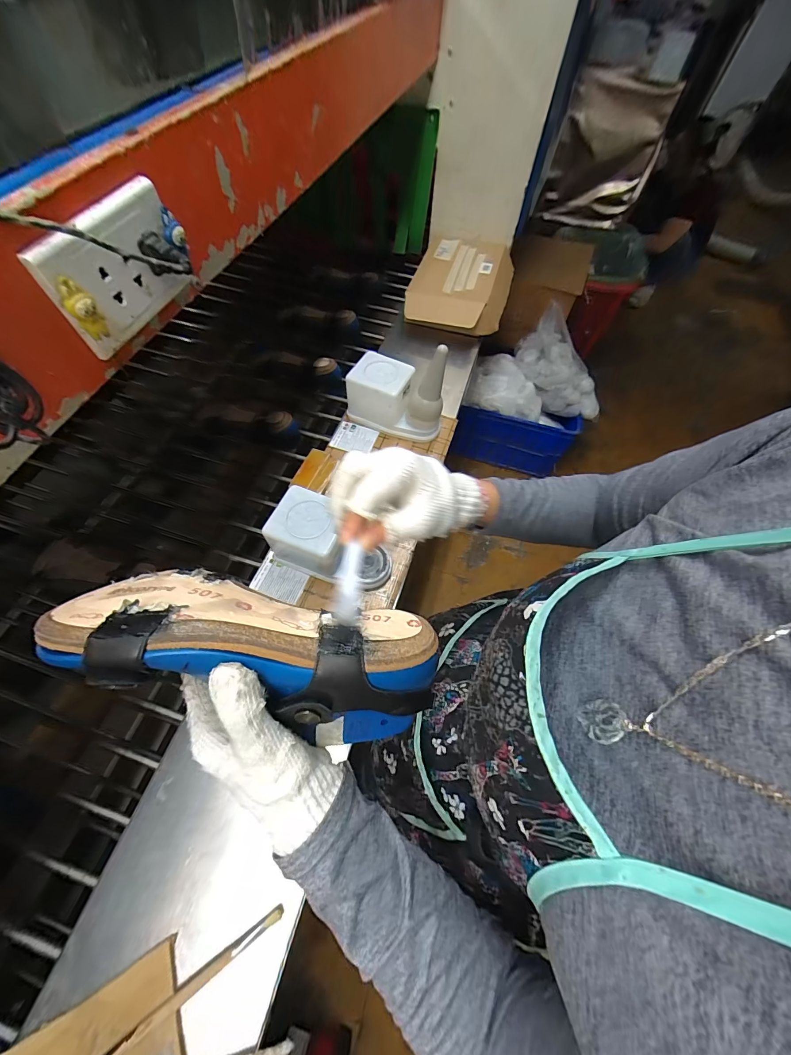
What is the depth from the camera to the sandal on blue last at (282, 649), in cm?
23.4
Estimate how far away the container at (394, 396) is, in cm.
68.2
